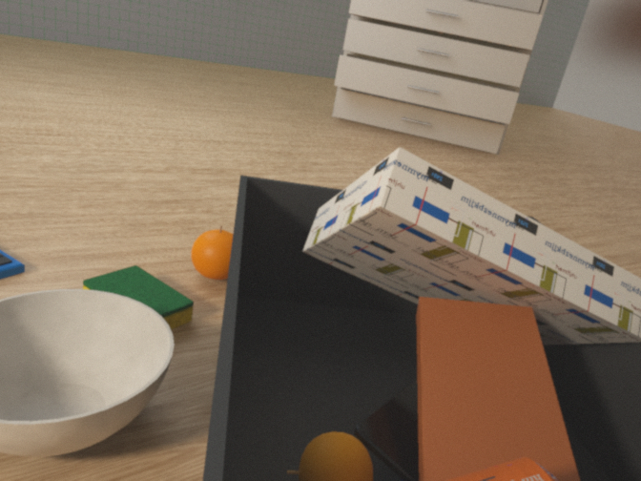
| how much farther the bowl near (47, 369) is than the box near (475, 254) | 7.4cm |
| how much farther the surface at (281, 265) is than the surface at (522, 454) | 31.9cm |
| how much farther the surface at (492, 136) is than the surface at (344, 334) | 133.4cm |
